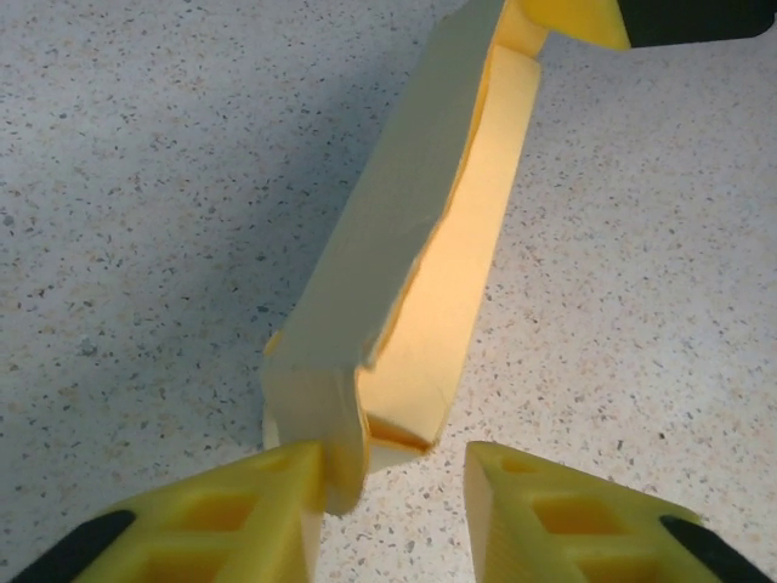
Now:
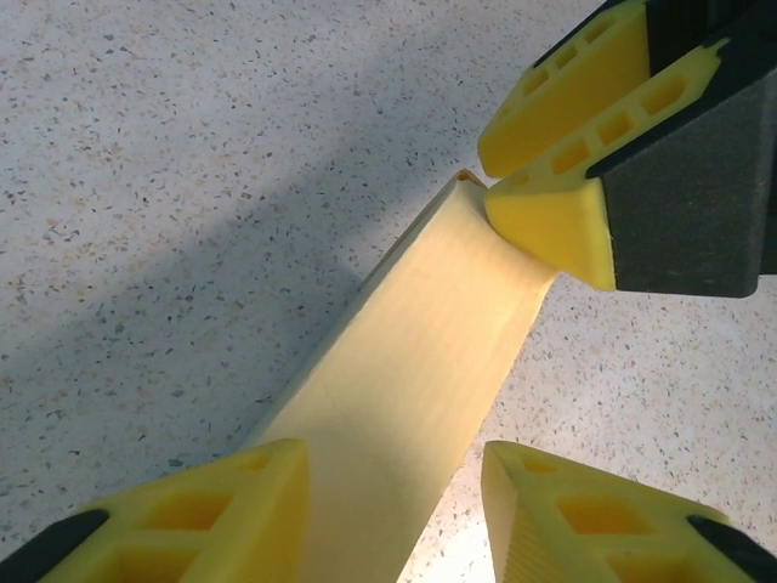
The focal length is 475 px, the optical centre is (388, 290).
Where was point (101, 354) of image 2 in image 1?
[199, 228]
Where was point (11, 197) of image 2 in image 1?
[125, 118]
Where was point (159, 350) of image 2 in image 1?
[244, 226]
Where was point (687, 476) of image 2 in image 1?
[745, 346]
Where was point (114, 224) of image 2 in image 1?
[202, 135]
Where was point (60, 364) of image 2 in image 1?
[169, 235]
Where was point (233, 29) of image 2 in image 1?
out of view
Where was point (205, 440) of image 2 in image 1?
[285, 293]
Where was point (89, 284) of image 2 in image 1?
[186, 178]
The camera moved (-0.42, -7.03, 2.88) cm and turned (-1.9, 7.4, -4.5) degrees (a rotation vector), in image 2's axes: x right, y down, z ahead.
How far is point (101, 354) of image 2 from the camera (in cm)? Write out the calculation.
Match in image 1: (199, 228)
Lens distortion: small
Without the rotation = (199, 228) rotated by (1.9, -7.4, 4.5) degrees = (129, 189)
Parallax in y = 189 - 354 = -165 px
Pixels from centre = 189 - 290 = -101 px
Depth = (focal length · move down - pixels from centre · move ahead) / parallax = (475 · (-7.03) - (-101) · 2.88) / (-165) = (-3339.25 - (-290.88)) / (-165) = -3048.37 / (-165) = 18.5 cm
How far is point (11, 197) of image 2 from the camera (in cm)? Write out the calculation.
Match in image 1: (125, 118)
Lens distortion: small
Without the rotation = (125, 118) rotated by (1.9, -7.4, 4.5) degrees = (51, 60)
Parallax in y = 60 - 197 = -137 px
Pixels from centre = 60 - 290 = -230 px
Depth = (focal length · move down - pixels from centre · move ahead) / parallax = (475 · (-7.03) - (-230) · 2.88) / (-137) = (-3339.25 - (-662.4)) / (-137) = -2676.85 / (-137) = 19.5 cm
